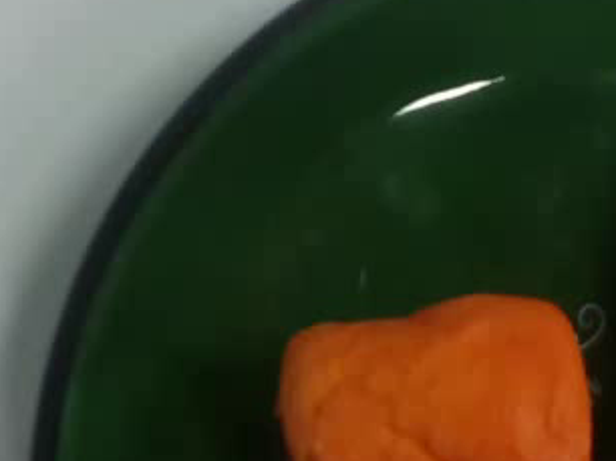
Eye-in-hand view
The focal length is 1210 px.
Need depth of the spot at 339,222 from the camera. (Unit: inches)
Around 10 inches.
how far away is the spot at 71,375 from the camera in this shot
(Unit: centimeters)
Approximately 23 centimeters.
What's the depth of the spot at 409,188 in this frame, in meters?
The camera is 0.25 meters from the spot at 409,188.
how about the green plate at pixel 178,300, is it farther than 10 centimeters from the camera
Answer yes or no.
yes
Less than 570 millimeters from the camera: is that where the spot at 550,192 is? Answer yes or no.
yes
